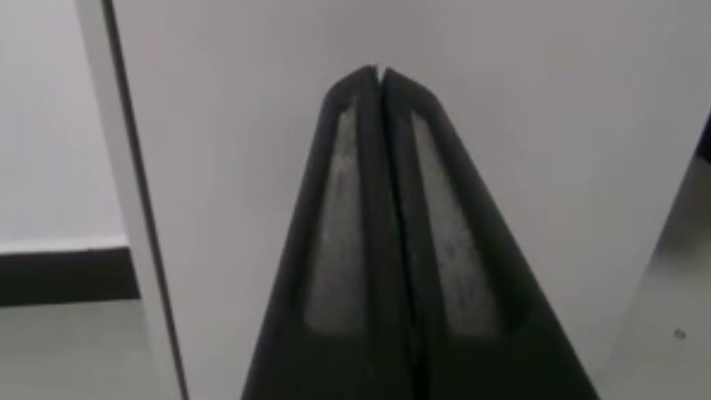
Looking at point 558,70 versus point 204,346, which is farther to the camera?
point 204,346

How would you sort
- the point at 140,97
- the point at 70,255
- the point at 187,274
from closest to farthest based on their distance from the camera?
the point at 140,97 < the point at 187,274 < the point at 70,255

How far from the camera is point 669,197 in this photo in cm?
30.4

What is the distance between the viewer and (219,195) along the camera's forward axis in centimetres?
25.6

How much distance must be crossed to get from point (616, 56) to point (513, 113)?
0.121 ft

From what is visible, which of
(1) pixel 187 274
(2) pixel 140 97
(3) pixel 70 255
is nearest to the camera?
(2) pixel 140 97

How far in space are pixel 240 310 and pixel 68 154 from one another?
1.036ft

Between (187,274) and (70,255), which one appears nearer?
(187,274)

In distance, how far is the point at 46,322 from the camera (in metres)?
0.649

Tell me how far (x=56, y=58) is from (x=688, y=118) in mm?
392

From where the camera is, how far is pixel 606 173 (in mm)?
287

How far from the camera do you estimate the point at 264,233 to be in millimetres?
273

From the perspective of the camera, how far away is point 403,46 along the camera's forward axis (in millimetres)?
229

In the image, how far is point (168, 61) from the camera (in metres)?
0.216

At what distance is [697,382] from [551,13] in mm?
355

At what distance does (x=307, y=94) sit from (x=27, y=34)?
1.086 feet

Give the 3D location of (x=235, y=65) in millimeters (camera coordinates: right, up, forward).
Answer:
(-34, 38, 222)

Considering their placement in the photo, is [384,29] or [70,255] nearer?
[384,29]

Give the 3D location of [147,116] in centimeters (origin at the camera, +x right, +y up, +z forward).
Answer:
(-6.1, 2.5, 22.7)

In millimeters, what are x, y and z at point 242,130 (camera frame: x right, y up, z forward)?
(-35, 21, 239)

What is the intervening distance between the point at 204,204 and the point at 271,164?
0.027 metres

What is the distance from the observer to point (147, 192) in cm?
25.1

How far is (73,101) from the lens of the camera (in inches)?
20.88
